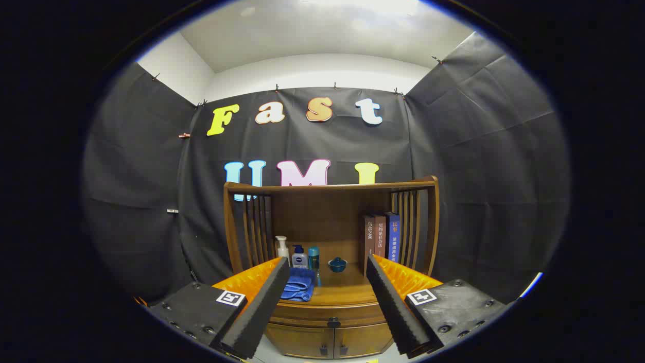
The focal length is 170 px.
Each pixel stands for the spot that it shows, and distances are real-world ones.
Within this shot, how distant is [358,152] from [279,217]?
2.206 feet

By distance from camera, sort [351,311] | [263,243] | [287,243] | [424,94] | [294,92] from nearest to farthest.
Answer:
[351,311] < [263,243] < [287,243] < [424,94] < [294,92]

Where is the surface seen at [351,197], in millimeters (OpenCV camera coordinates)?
(127, 83, 733)

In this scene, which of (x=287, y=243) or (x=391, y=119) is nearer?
(x=287, y=243)

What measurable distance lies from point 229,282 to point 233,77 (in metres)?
2.159

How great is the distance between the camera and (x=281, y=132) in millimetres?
1150

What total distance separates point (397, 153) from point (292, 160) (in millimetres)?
702

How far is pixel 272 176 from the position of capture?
1.104 metres

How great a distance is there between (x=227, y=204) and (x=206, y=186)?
952 millimetres

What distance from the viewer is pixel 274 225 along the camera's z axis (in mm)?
729

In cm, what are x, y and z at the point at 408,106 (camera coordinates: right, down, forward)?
(67.1, -69.5, 108.6)

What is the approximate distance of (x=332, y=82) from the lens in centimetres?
122.4

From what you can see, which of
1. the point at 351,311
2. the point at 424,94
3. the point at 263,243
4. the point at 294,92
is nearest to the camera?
the point at 351,311

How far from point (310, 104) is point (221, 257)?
1536 millimetres

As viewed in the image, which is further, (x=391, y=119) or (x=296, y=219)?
(x=391, y=119)

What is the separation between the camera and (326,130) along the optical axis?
1.108 metres

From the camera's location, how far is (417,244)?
450 millimetres

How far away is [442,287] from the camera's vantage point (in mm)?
56

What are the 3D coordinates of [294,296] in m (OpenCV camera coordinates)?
(-0.089, 0.388, 0.380)

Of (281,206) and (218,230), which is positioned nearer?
(281,206)

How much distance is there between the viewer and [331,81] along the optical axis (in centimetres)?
122.8

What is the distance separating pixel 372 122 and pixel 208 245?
1661 millimetres

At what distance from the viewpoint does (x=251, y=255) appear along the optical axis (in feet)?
1.653
